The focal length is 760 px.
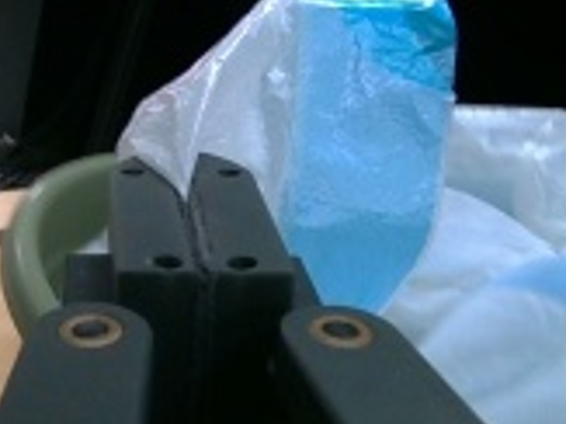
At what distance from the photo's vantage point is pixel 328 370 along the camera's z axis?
0.238 ft

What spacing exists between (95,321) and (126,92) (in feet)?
5.607

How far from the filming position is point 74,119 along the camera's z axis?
6.385 feet

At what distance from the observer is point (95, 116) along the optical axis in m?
1.847

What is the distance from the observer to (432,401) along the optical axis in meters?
0.069

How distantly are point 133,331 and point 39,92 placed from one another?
6.369 feet

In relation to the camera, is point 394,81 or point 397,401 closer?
point 397,401

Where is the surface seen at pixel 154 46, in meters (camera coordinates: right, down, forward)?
(-0.294, -0.374, 1.698)

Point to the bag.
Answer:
[508, 279]

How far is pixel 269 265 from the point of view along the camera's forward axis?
0.297ft

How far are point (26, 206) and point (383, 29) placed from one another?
11.1 centimetres

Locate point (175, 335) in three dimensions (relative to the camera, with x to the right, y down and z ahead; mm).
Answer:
(-13, 14, 88)

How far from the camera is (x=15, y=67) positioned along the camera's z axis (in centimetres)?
192.5

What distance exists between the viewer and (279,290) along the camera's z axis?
0.293 ft

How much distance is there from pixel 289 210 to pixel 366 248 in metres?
0.020

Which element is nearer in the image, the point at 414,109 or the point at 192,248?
the point at 192,248

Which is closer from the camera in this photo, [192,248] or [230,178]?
[192,248]

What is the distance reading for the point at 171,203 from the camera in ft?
0.355
